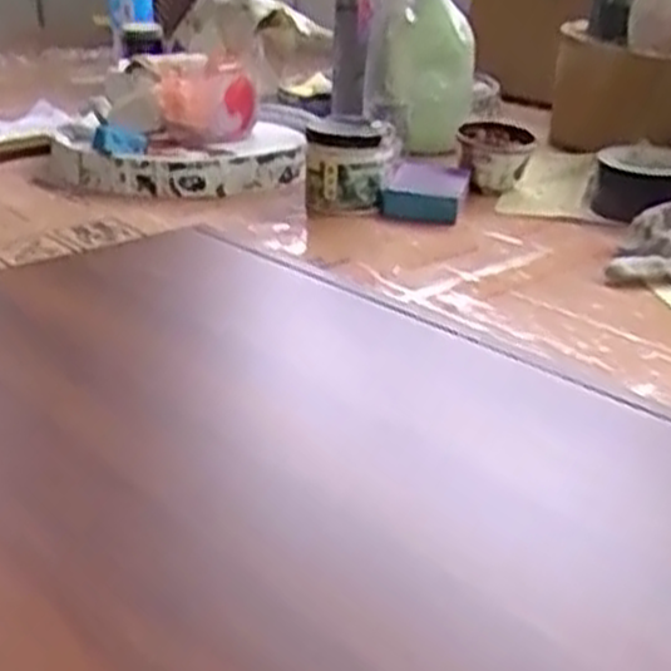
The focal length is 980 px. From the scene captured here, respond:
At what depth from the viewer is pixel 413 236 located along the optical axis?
887 millimetres

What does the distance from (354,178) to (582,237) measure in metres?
0.209

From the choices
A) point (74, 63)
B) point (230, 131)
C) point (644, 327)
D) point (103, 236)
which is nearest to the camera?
point (644, 327)

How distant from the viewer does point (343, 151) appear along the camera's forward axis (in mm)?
880

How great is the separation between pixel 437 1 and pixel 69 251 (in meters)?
0.477

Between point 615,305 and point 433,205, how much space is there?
8.74 inches

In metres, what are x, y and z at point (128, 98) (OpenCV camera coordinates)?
(-0.231, -0.264, 1.105)

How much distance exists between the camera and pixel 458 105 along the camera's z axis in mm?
1076

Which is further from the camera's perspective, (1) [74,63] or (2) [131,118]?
(1) [74,63]

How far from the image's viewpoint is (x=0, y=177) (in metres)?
0.996

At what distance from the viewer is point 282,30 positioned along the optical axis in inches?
52.96

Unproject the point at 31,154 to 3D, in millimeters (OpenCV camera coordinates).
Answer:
(-322, -191, 1043)

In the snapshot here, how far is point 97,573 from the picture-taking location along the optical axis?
72.6 centimetres

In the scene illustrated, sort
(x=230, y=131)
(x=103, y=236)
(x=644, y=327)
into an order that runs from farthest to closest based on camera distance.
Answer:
(x=230, y=131) → (x=103, y=236) → (x=644, y=327)

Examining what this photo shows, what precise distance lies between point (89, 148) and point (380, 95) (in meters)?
0.315

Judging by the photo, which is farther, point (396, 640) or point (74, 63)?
point (74, 63)

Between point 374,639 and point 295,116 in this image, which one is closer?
point 374,639

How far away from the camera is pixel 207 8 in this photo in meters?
1.293

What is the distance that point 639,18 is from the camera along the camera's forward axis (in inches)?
38.11

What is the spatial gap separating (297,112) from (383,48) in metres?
0.129

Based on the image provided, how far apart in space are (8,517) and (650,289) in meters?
0.524

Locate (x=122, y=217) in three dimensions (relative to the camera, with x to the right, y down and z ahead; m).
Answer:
(-0.194, -0.107, 0.893)

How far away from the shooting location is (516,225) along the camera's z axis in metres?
0.924
